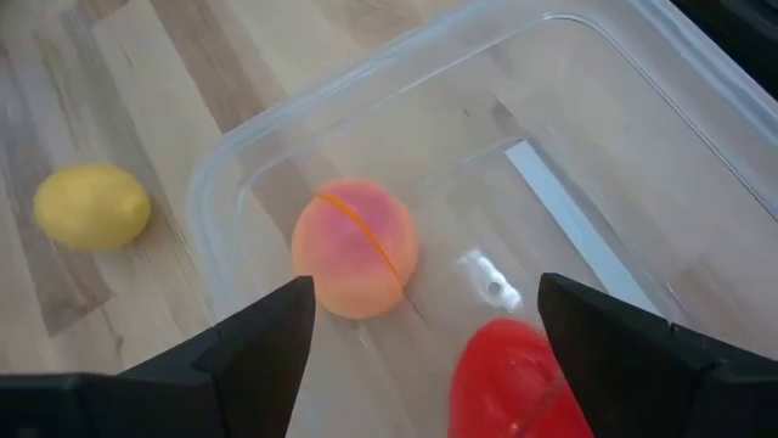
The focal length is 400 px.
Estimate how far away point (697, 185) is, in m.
0.173
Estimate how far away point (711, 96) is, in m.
0.118
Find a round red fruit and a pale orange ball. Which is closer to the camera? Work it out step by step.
Round red fruit: at (517, 377), depth ≈ 11.7 cm
Pale orange ball: at (354, 248), depth ≈ 14.3 cm
Compare the depths: 11.7 < 14.3
Closer to the camera: round red fruit
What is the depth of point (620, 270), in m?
0.168
